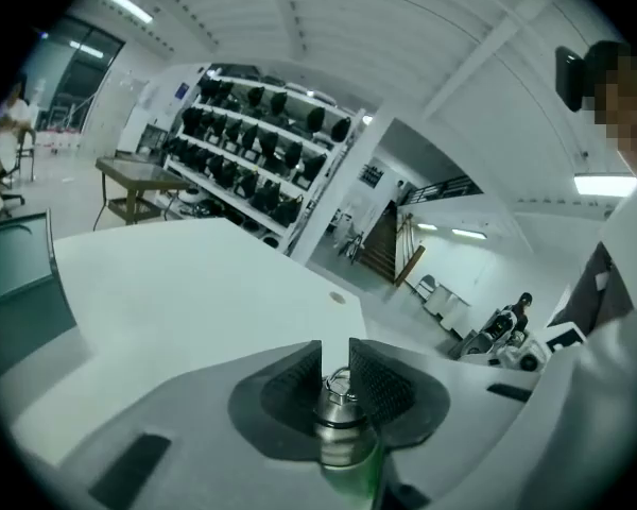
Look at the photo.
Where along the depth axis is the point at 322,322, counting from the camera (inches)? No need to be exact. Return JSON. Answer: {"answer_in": 14}
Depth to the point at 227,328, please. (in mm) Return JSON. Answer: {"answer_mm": 214}
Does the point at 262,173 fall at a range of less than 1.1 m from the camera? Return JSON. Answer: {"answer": false}
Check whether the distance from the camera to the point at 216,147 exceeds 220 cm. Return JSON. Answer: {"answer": false}
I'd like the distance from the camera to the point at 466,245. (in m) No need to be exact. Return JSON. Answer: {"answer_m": 3.16}
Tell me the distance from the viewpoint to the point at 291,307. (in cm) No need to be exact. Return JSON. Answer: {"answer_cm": 35}
